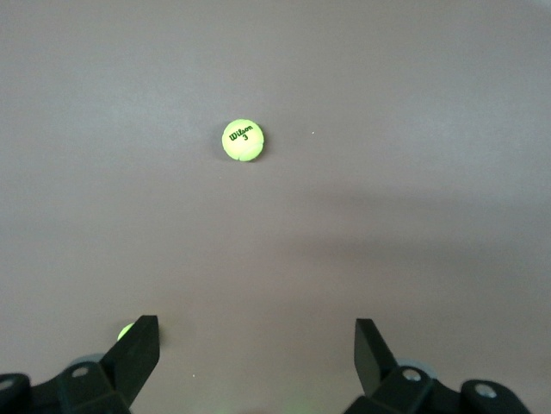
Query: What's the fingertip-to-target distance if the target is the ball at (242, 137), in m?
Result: 0.414m
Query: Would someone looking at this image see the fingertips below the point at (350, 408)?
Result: no
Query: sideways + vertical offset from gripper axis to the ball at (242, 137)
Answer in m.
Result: left by 0.048m / up by 0.146m
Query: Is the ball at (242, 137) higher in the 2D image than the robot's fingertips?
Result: yes
